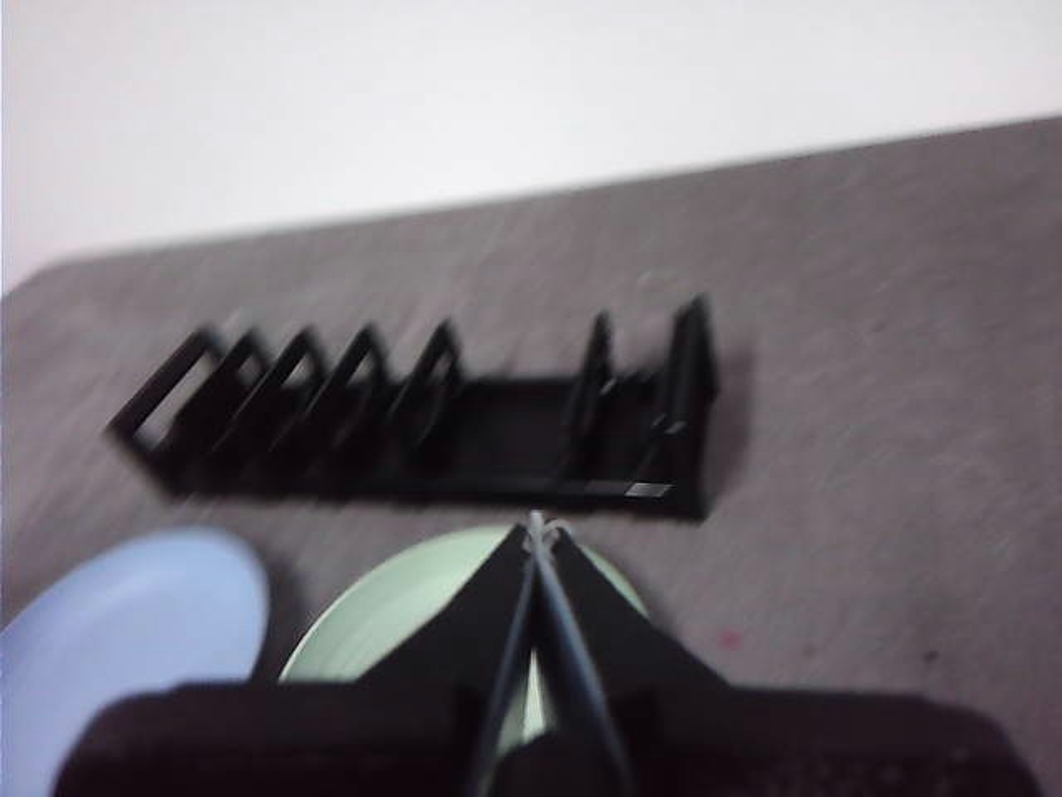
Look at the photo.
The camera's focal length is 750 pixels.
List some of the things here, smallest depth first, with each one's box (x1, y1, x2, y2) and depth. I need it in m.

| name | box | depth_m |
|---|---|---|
| light green plate | [280, 526, 645, 739] | 0.436 |
| light blue plate | [0, 528, 269, 797] | 0.478 |
| black dish rack | [108, 297, 719, 518] | 0.552 |

